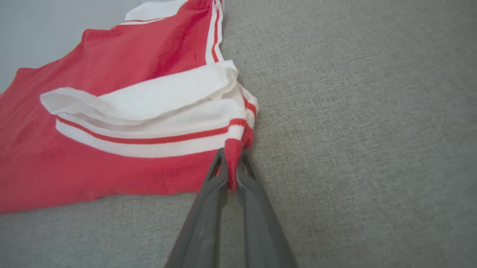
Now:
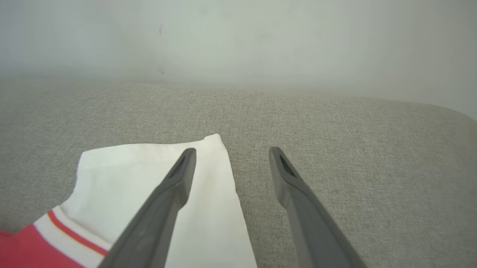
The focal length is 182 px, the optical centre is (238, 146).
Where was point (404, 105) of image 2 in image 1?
out of view
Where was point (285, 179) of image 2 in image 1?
on the gripper
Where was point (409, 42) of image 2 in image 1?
out of view
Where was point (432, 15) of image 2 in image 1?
out of view
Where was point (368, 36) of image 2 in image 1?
out of view
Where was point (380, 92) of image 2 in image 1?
out of view
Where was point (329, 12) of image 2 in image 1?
out of view
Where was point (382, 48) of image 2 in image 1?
out of view
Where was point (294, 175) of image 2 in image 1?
on the gripper
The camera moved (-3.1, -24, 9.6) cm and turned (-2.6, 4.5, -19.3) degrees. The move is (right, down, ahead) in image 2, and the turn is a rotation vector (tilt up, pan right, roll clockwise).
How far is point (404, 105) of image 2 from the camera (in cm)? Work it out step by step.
In image 1: out of view, so can't triangulate
Depth ≈ 18.1 cm
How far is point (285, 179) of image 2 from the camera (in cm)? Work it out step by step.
In image 1: it moves with the camera, so can't triangulate
Depth ≈ 8.5 cm
